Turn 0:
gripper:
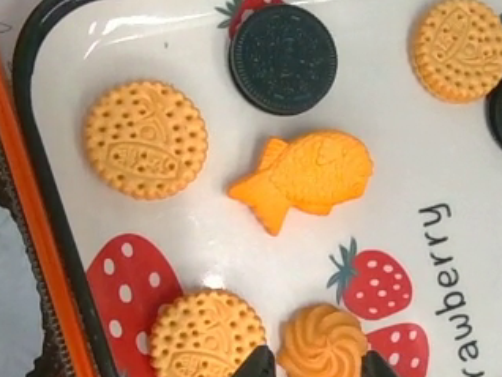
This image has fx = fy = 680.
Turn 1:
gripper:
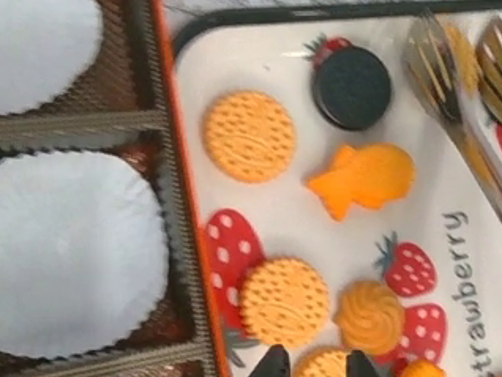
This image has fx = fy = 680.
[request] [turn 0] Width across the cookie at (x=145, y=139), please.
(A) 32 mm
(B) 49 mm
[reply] B
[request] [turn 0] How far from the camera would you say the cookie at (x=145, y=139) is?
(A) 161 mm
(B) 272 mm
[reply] B
